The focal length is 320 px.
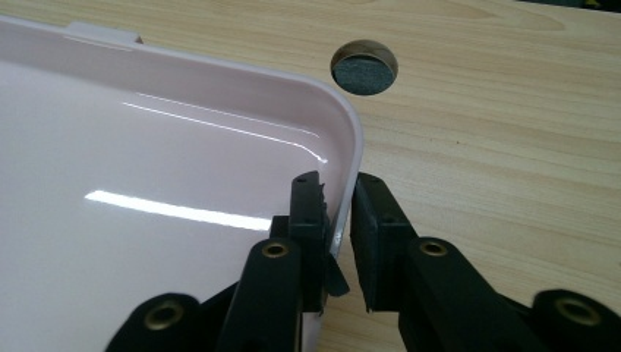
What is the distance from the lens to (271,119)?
16.1 centimetres

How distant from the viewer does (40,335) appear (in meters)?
0.130

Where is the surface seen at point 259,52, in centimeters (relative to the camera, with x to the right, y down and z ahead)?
(-3.9, -9.7, 24.8)

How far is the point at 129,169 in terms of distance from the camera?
0.162m

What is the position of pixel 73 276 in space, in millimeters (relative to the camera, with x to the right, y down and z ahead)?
(-106, 45, 142)

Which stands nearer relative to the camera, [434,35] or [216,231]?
[216,231]

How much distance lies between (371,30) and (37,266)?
0.837 ft

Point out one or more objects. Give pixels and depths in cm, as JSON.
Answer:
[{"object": "lid", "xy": [147, 160], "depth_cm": 16.3}]

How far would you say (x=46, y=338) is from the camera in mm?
129

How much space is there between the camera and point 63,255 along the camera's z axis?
146mm

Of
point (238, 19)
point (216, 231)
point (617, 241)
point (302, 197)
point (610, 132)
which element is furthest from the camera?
point (238, 19)

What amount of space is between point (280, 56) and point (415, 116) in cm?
11.2

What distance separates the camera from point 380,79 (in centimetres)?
23.9

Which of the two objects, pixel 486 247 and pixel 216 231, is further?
pixel 486 247

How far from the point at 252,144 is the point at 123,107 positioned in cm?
7.4

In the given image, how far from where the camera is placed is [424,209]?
0.202 m

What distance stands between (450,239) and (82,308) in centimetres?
19.3

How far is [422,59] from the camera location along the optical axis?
0.238 m
